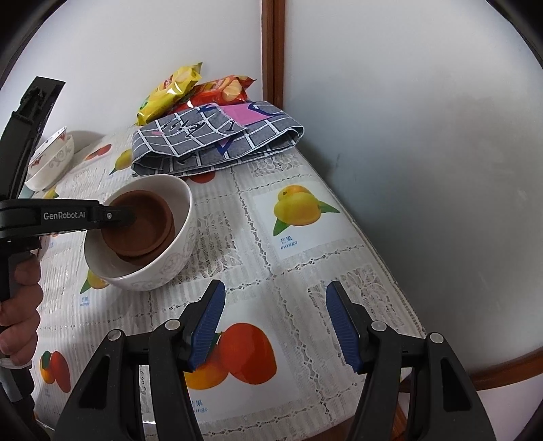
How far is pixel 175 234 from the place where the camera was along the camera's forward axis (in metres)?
0.182

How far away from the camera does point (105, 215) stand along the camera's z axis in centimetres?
13.2

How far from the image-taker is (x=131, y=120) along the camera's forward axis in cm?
43.4

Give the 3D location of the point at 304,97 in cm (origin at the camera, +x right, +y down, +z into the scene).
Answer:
(7.1, -33.6, 44.3)

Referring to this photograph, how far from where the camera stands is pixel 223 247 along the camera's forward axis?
0.205 meters

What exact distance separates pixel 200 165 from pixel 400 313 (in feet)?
0.963

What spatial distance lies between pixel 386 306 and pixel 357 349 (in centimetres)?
13.1

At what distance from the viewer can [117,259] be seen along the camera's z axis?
0.527 ft

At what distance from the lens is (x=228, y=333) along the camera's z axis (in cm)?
15.4

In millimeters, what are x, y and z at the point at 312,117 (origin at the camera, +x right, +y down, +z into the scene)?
(89, -275, 447)

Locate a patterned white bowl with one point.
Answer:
[51,159]

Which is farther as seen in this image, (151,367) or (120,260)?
(120,260)

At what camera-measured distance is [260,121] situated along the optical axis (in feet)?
0.998

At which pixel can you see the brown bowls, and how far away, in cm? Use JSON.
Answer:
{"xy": [143, 231], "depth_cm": 16.4}

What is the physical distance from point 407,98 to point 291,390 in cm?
35.4

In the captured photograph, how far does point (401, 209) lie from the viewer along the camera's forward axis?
0.968ft

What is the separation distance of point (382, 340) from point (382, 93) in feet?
1.079

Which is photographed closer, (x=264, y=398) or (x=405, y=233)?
(x=264, y=398)

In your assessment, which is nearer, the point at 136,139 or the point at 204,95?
the point at 136,139
